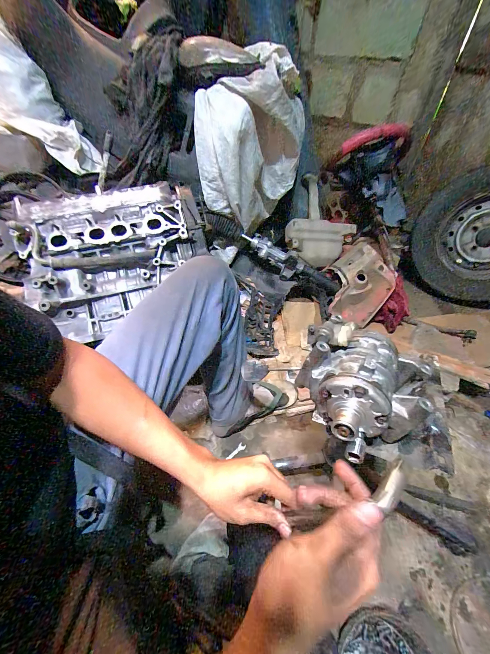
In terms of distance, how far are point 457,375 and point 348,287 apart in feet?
1.506

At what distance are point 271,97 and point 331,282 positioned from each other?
622 mm

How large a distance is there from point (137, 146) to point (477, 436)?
1.566 meters

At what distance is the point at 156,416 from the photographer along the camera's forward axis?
1.177ft

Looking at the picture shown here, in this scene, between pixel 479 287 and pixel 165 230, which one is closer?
pixel 165 230

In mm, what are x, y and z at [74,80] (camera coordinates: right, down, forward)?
(-630, -917, 1017)

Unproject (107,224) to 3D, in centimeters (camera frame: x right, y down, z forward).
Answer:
(-38.4, -28.5, 75.6)

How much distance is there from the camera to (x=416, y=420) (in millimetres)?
310

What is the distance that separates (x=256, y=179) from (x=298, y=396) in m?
0.831

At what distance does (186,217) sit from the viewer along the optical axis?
2.603 feet

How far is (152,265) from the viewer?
775mm

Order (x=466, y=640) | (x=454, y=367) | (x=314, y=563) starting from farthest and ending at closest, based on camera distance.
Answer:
(x=454, y=367) → (x=466, y=640) → (x=314, y=563)

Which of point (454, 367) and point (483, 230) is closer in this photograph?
point (454, 367)

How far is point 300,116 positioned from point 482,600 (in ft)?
4.337

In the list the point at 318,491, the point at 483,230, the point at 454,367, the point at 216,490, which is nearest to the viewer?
the point at 318,491

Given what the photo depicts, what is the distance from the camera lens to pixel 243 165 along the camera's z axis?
0.968 metres

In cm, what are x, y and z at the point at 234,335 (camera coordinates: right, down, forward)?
(-2.1, 2.1, 59.6)

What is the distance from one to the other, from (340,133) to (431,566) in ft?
4.337

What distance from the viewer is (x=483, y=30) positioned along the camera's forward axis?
32.34 inches

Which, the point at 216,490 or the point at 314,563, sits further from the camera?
the point at 216,490

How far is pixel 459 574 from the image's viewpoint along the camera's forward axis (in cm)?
54.3

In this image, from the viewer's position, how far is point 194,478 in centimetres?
32.0

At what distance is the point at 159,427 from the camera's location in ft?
1.147
